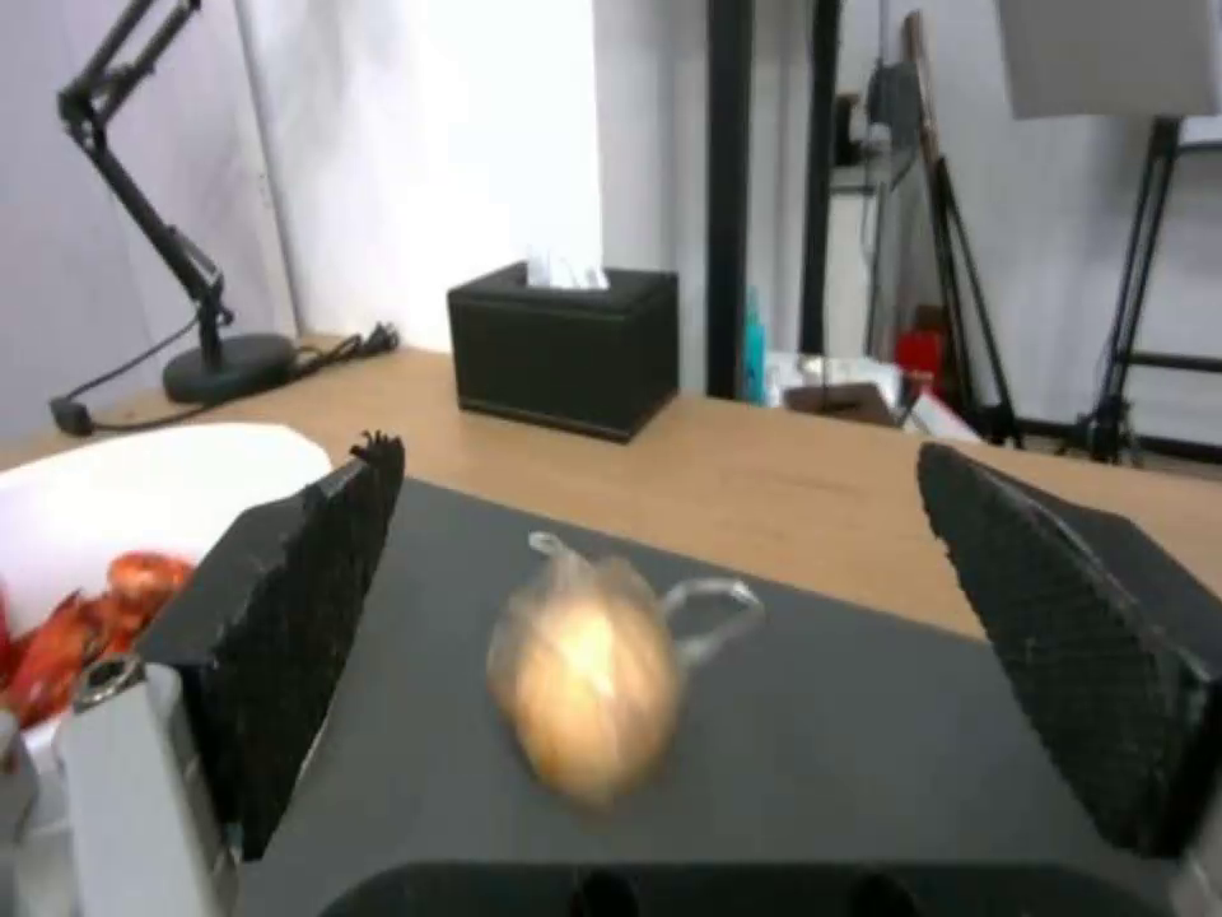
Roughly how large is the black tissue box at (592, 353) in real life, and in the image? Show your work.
Real span ≈ 22.4 cm
Opposite edges: (454, 344), (677, 359)
Span in the image = √((677 − 454)² + (359 − 344)²) = 224 px
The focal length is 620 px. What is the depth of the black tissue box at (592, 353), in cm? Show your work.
Depth = focal length × real span / span in the image = 620 × 22.4 / 224 = 62.0 cm
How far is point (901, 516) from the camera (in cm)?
43.9
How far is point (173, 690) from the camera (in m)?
0.069
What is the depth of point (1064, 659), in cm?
8.6
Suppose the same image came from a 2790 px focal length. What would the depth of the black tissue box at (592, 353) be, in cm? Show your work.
Depth = focal length × real span / span in the image = 2790 × 22.4 / 224 = 279.0 cm
